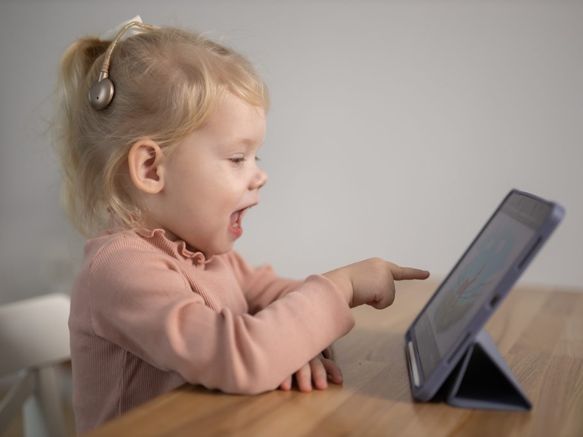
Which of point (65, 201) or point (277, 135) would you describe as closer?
point (65, 201)

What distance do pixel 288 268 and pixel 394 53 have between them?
0.80 metres

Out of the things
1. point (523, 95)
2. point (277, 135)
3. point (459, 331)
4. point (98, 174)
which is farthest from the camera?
point (277, 135)

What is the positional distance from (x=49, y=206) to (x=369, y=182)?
1.32 m

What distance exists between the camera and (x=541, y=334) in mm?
900

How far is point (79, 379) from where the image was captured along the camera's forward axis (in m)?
0.77

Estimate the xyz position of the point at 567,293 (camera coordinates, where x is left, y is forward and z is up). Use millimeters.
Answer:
(-524, 1237, -142)

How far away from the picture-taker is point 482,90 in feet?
6.31

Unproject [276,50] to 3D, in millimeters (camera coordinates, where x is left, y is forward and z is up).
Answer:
(52, 2201, 570)

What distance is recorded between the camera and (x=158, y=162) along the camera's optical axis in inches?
33.1

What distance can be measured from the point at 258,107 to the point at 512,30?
49.1 inches

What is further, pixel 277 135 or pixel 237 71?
pixel 277 135

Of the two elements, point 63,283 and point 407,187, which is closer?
point 407,187

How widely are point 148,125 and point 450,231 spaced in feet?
4.42

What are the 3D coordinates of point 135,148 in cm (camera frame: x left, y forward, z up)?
(20, 83, 9)

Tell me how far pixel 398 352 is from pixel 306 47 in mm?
1565

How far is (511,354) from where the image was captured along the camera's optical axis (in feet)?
2.60

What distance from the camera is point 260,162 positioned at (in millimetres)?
2254

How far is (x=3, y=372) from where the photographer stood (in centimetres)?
94

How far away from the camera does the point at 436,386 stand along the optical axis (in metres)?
0.57

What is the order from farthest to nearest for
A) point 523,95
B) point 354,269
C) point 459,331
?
point 523,95
point 354,269
point 459,331

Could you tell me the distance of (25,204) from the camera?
262 centimetres

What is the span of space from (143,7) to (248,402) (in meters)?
2.11
